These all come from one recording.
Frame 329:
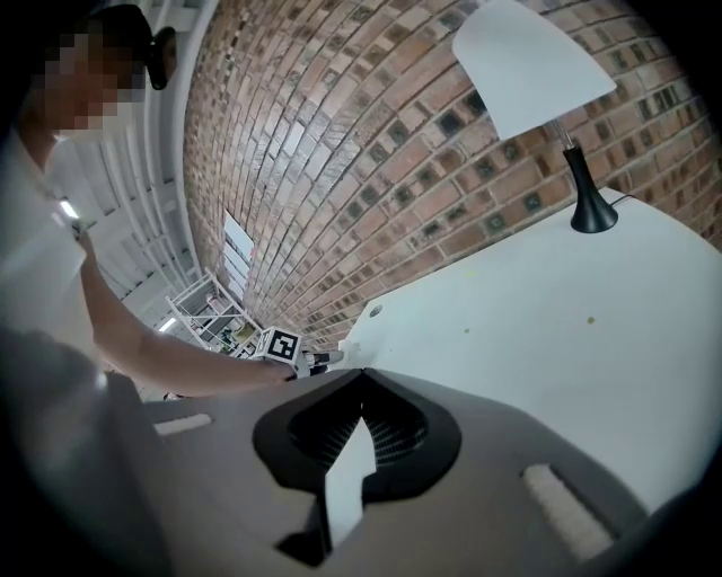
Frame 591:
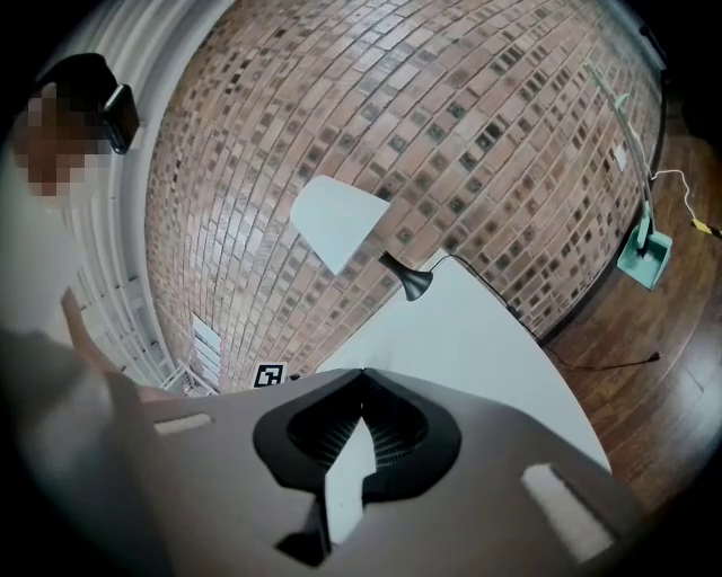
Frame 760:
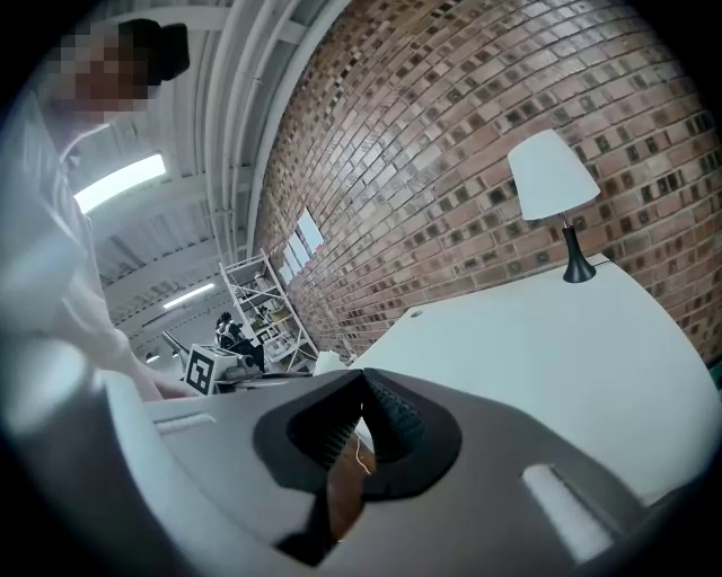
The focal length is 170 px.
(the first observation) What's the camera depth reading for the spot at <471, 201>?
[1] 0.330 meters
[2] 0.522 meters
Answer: [1] 0.330 meters
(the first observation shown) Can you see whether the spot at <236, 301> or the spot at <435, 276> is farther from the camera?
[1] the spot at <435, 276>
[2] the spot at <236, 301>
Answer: [2] the spot at <236, 301>
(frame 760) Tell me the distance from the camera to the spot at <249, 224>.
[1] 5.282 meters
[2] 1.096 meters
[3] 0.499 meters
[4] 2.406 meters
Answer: [4] 2.406 meters
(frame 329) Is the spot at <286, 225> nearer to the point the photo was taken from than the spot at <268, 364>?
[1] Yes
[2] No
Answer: [2] No
